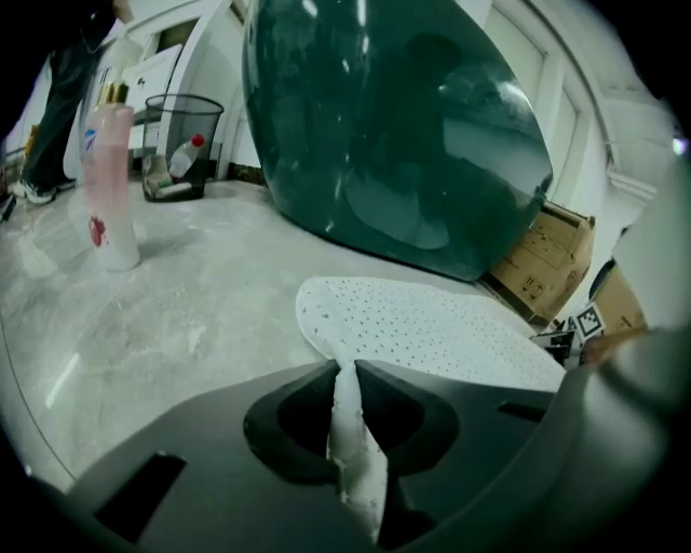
In this image, the depth of the dark green bathtub at <400, 131> is roughly 216 mm.
The distance from the camera to point <279, 152> is 275 mm.
The camera is separated from point <268, 233> by 315 mm.
Seen from the camera, point <324, 135> lies at a depth of 222 mm.
Measured from the camera, point <260, 285> is 195 mm away.
